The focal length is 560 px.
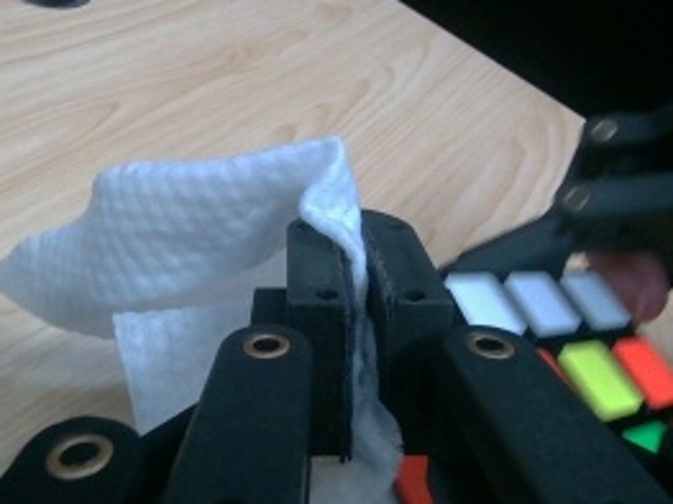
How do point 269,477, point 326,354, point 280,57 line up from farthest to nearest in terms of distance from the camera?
point 280,57
point 326,354
point 269,477

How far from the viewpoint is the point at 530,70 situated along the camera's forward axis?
550mm

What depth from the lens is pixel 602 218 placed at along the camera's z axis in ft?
0.432

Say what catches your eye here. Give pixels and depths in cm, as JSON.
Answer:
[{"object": "folded white wipe", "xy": [190, 234], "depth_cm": 11.3}, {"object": "cube", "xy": [605, 351], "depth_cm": 12.0}]

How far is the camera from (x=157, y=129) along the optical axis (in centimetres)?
26.2

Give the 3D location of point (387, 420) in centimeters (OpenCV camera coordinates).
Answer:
(0.8, 2.6, 8.8)

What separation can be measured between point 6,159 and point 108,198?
0.476ft

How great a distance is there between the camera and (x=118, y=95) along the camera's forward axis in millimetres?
267

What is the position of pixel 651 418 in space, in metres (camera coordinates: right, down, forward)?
(0.062, 0.033, 0.115)

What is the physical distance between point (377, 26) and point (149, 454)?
406 mm

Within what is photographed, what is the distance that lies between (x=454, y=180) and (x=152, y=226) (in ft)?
0.775

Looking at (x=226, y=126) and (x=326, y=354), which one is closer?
(x=326, y=354)

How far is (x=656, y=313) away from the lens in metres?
0.144

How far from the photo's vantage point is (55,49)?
0.893 ft

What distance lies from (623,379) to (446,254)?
16.4cm

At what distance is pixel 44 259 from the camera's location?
0.412 feet

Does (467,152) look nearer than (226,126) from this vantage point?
No

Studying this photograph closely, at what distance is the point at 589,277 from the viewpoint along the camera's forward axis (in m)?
0.139
